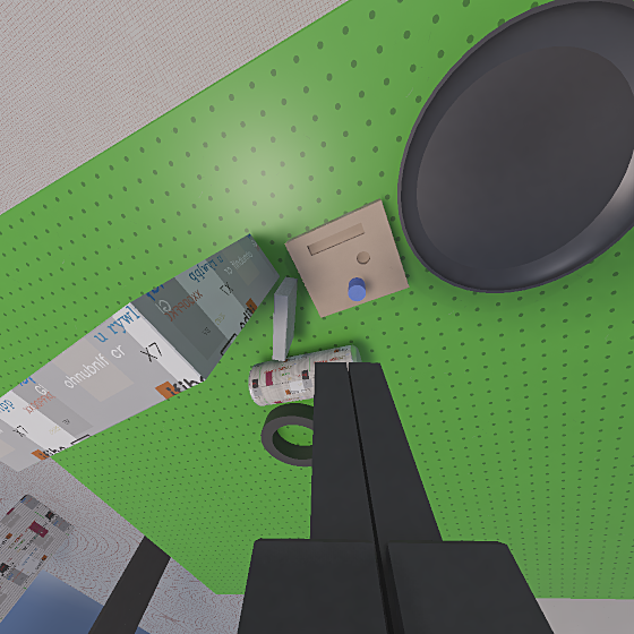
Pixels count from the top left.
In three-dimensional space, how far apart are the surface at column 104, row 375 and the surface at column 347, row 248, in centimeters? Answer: 20.7
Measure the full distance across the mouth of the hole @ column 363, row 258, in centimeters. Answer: 1.3
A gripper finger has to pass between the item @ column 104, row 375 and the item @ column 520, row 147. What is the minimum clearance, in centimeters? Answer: 13.3
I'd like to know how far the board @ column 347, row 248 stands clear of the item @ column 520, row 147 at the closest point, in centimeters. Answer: 0.9
